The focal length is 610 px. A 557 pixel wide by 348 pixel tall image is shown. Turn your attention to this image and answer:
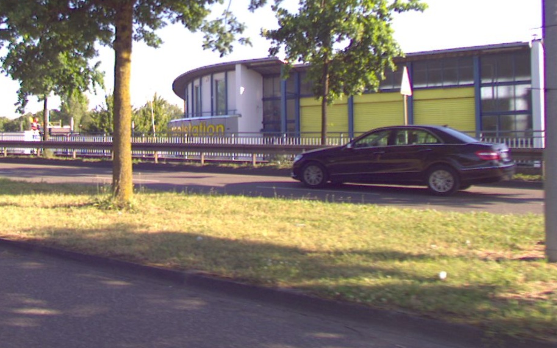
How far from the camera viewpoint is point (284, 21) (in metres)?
18.2

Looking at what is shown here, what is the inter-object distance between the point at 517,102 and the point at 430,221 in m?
23.6

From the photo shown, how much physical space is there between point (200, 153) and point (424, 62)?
45.1ft

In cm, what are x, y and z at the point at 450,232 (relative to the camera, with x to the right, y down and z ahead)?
(204, 67, 803)

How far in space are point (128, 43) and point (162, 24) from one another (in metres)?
0.69

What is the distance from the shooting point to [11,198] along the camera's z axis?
34.5 ft

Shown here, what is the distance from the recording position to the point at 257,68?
35105 millimetres

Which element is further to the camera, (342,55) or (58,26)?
(342,55)

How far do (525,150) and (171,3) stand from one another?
7458 mm

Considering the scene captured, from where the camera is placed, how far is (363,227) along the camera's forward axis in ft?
27.2

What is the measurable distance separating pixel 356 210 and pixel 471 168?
14.5 ft

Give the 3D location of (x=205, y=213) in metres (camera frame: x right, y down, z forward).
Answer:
(-1.11, 0.59, 9.28)

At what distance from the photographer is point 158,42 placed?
1082 cm

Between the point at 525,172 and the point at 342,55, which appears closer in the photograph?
the point at 525,172

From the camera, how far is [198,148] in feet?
66.8

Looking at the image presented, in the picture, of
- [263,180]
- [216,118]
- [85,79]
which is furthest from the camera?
[216,118]

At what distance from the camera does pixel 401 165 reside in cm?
1384

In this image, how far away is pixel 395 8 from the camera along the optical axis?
18.4 meters

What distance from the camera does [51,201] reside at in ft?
33.3

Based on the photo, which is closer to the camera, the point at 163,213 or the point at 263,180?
the point at 163,213

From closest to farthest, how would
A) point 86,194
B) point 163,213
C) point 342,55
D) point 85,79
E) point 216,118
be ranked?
point 163,213
point 86,194
point 342,55
point 85,79
point 216,118

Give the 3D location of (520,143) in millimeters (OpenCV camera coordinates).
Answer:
(4584, -605, 12864)

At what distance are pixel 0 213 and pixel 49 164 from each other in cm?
1440
